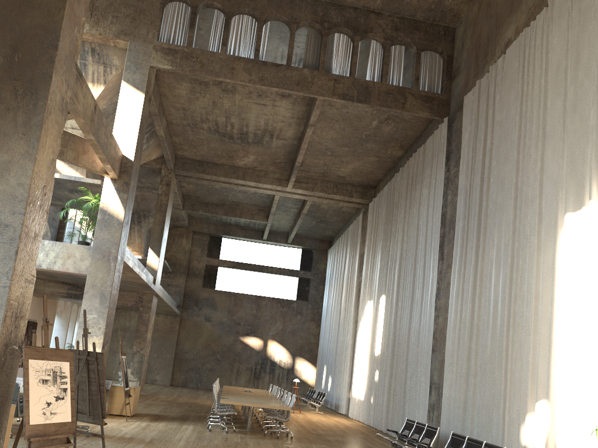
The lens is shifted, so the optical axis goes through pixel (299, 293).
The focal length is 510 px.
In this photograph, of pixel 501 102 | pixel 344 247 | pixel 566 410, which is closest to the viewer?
pixel 566 410

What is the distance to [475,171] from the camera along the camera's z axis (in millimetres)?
11484

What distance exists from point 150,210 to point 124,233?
1255 cm

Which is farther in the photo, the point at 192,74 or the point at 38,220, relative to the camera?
the point at 192,74

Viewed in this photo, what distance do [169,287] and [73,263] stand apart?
53.0 ft

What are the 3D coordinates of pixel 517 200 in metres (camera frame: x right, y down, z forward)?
(4.01, -1.71, 9.41)

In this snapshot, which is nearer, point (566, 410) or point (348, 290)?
point (566, 410)

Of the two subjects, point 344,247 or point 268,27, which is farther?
point 344,247

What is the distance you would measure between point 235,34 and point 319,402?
13941mm

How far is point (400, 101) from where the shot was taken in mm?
13832

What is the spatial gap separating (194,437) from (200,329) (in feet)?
61.0

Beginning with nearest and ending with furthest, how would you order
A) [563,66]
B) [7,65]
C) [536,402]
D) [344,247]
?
[7,65]
[536,402]
[563,66]
[344,247]

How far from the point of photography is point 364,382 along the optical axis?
18264 millimetres

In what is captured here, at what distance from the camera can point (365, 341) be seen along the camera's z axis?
741 inches

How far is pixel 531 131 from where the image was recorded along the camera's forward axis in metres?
9.35

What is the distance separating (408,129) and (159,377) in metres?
18.8

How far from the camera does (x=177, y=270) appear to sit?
2874 cm

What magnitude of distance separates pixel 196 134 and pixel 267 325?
538 inches

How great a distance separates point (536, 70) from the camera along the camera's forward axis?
31.0ft

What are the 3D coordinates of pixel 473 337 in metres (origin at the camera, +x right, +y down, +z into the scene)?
(3.61, 0.91, 10.62)

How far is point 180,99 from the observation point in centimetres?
1570

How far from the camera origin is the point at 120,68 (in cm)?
1363

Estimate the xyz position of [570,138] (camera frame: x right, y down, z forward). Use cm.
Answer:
(428, -244, 809)
